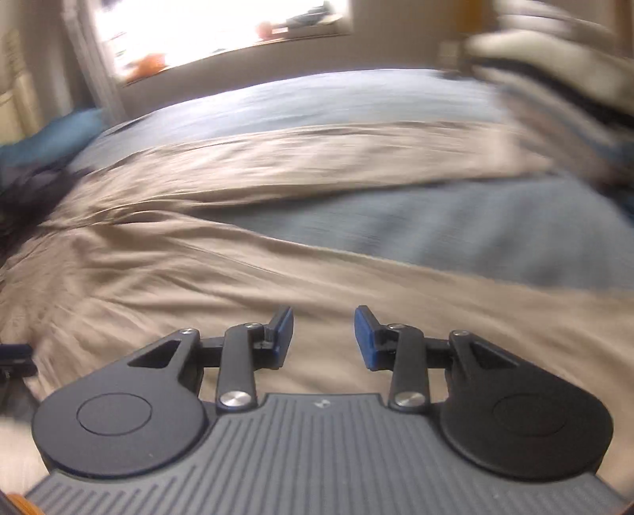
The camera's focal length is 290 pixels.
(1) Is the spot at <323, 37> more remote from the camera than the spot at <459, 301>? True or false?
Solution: True.
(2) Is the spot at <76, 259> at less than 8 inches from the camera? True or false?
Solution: False.
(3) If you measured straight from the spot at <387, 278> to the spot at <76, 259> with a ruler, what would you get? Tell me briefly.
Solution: roughly 13.6 inches
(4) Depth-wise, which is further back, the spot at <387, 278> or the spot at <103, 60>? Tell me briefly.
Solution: That would be the spot at <103, 60>.
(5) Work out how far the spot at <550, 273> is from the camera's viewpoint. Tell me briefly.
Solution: 7.5 inches or so.
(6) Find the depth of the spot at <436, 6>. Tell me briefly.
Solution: Roughly 48.4 inches from the viewpoint.
